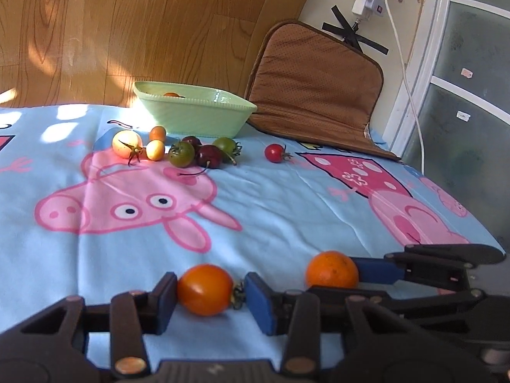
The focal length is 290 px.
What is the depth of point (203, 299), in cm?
14.6
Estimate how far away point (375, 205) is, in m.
0.324
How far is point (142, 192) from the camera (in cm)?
24.4
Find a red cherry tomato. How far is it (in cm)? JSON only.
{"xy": [274, 151], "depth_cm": 35.2}
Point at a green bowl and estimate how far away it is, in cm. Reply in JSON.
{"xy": [196, 109], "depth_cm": 36.0}
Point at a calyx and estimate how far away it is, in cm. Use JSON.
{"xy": [238, 294], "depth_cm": 15.9}
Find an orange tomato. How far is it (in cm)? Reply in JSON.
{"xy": [205, 288], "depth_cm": 14.6}
